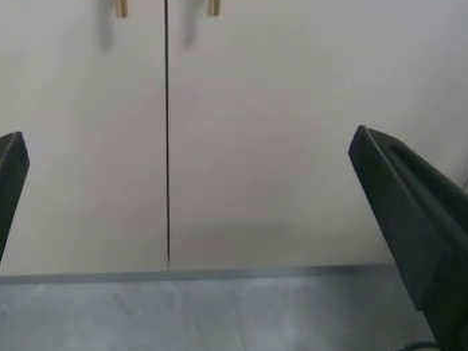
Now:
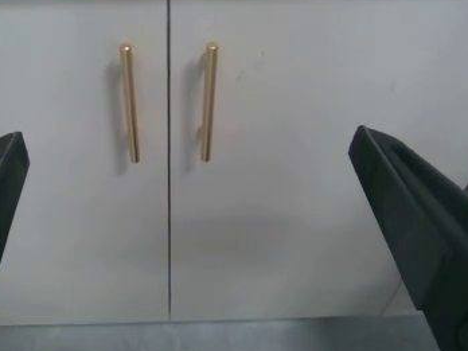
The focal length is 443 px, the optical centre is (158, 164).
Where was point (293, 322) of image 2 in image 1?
[310, 277]
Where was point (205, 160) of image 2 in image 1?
[213, 15]
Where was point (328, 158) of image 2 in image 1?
[367, 21]
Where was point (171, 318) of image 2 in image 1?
[169, 267]
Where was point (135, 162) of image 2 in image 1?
[122, 17]
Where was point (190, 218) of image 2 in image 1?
[192, 116]
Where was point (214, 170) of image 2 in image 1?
[223, 39]
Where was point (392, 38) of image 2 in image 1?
out of view
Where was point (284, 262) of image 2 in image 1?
[305, 185]
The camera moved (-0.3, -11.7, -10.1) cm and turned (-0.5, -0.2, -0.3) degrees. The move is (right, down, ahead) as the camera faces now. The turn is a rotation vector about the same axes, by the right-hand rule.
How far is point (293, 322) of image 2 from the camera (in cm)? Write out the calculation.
Match in image 1: (310, 277)
Lens distortion: small
Corrected for the turn = (310, 277) rotated by (0.5, 0.2, 0.3) degrees = (311, 274)
Disparity in y = 274 − 322 = -48 px
Pixels from centre = 274 − 164 = 110 px
Depth = (focal length × move down − pixels from centre × move ahead) / disparity = (443 × (-11.7) − 110 × (-10.1)) / (-48) = (-5183.1 − (-1111)) / (-48) = -4072.1 / (-48) = 84.8 cm
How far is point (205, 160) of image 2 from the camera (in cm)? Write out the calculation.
Match in image 1: (213, 15)
Lens distortion: small
Corrected for the turn = (213, 15) rotated by (0.5, 0.2, 0.3) degrees = (216, 11)
Disparity in y = 11 − 160 = -149 px
Pixels from centre = 11 − 164 = -153 px
Depth = (focal length × move down − pixels from centre × move ahead) / disparity = (443 × (-11.7) − (-153) × (-10.1)) / (-149) = (-5183.1 − 1545.3) / (-149) = -6728.4 / (-149) = 45.2 cm
